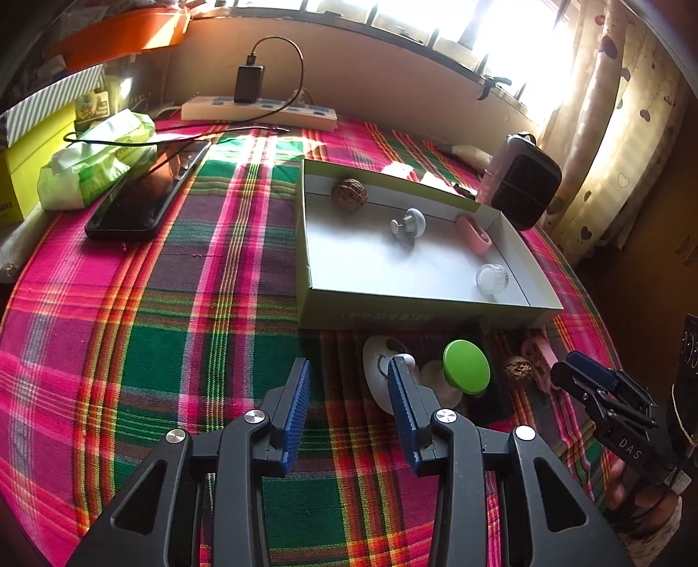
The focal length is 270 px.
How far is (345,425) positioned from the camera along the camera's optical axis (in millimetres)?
125

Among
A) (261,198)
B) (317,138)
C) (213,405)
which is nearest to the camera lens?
(213,405)

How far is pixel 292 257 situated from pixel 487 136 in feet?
2.132

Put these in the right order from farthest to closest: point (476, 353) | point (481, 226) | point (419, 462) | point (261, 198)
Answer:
point (481, 226) > point (261, 198) > point (476, 353) > point (419, 462)

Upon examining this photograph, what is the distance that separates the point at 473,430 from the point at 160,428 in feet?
0.436

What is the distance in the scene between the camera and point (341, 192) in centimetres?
21.4

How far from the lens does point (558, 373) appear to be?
0.501 ft

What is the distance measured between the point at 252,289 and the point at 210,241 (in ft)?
0.173

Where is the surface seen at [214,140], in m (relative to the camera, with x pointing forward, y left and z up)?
(0.264, 0.167, 0.195)

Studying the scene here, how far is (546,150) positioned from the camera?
17.07 inches

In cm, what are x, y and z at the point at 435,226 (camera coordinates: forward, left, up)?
(26.4, -9.1, 7.3)

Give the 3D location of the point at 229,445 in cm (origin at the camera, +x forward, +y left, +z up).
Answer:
(6.3, 3.4, -4.3)

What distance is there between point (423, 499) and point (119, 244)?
255 mm

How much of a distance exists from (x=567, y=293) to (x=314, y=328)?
0.382 meters

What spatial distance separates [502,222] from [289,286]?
26.1cm

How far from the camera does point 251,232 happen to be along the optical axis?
18.4 centimetres

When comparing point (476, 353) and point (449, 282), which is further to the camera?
point (449, 282)

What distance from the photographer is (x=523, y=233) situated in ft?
1.214

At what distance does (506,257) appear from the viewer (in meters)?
0.272

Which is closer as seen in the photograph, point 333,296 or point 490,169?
point 333,296

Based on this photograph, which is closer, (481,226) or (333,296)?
(333,296)

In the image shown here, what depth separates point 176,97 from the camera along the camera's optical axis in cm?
35.6

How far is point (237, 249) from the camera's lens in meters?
0.171
